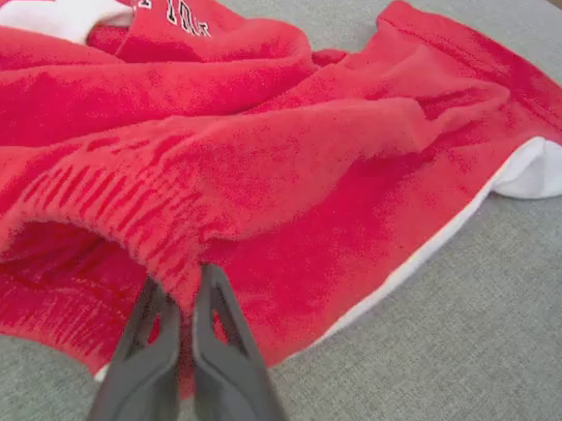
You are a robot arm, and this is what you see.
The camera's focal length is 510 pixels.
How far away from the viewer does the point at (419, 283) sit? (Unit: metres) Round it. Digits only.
0.21
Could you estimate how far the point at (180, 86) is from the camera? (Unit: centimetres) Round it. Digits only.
20
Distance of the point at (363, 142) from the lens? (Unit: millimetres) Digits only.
189
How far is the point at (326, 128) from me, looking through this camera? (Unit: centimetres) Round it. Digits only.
17
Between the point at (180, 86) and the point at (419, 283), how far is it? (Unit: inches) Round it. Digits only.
5
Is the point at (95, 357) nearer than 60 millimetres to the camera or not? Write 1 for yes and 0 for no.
0
